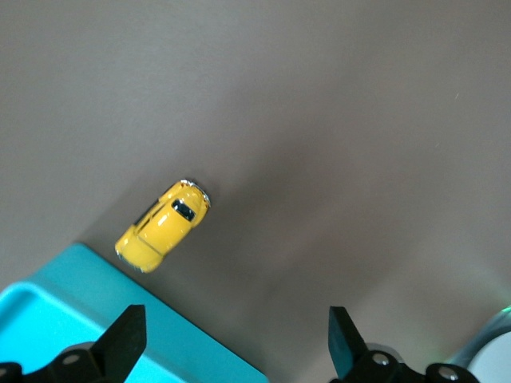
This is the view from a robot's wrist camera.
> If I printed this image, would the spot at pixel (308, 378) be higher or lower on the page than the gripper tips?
lower
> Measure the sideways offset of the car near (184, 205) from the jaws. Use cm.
5.7cm left
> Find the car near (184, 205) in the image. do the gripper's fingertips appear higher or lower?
lower
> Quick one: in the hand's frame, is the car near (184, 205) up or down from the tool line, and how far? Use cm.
4.2cm up
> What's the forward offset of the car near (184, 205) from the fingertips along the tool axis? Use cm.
12.1cm
